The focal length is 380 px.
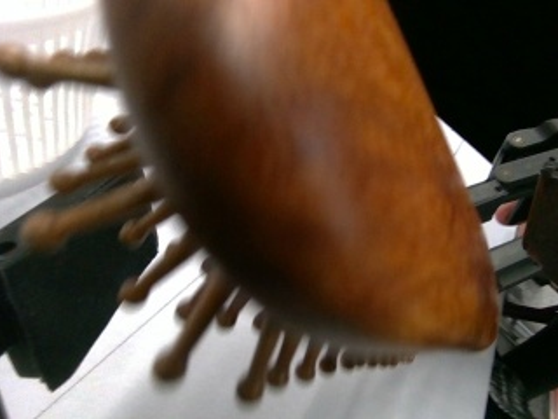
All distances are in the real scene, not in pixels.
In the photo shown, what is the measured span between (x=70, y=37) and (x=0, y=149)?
59 mm

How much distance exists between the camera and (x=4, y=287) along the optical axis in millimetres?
57

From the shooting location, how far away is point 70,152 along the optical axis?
0.224 metres

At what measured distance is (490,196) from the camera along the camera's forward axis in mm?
150

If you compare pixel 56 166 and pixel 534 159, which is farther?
pixel 56 166

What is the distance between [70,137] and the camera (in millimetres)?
212

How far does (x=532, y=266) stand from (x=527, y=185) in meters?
0.039

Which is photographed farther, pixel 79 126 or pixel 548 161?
pixel 79 126

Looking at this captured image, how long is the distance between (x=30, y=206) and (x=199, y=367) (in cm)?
11.6

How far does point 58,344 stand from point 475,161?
48.4 centimetres

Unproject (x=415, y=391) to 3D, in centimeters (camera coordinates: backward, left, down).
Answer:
(-23.6, -8.8, 11.8)

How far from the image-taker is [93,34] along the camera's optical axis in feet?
0.564

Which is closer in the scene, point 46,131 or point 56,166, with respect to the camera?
point 46,131

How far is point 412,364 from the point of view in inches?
9.74

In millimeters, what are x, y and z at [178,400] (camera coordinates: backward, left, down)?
(-179, 46, 88)

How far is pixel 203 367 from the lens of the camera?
7.53 inches

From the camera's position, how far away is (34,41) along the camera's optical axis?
146 millimetres
